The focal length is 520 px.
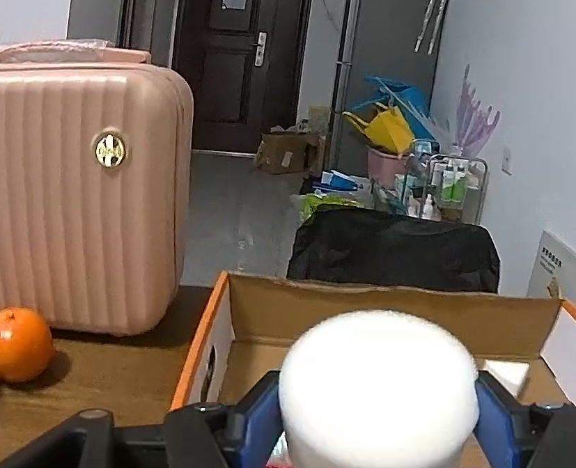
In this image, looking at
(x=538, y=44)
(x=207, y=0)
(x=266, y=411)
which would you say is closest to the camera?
(x=266, y=411)

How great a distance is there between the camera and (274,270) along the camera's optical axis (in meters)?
2.593

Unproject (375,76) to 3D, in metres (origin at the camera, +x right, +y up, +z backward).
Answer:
(0.480, 0.905, -2.859)

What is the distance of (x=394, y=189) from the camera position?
8.364 feet

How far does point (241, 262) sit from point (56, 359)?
221.2 cm

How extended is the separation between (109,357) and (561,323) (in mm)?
423

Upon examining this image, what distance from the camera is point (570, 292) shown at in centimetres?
126.2

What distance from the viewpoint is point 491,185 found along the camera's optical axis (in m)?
1.944

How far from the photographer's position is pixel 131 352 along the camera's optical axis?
0.448 metres

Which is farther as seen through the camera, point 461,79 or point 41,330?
point 461,79

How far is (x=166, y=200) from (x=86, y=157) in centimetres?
7.9

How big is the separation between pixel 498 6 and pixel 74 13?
2067 mm

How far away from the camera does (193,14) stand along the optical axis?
4406 mm

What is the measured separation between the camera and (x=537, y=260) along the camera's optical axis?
1.476 metres

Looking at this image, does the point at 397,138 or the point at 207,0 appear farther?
the point at 207,0

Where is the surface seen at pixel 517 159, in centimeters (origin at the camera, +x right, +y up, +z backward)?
(81.1, 27.4, -172.6)

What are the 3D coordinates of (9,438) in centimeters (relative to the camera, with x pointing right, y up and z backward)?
(-21.2, -14.4, -32.4)

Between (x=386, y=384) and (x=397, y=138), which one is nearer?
(x=386, y=384)

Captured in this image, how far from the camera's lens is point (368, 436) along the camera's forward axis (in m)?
0.113

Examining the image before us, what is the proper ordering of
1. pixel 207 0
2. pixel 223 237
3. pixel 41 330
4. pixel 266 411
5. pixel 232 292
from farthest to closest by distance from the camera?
pixel 207 0 → pixel 223 237 → pixel 232 292 → pixel 41 330 → pixel 266 411

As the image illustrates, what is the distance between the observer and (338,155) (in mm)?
3081

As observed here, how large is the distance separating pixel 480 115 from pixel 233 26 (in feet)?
9.898

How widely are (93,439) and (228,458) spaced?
28mm
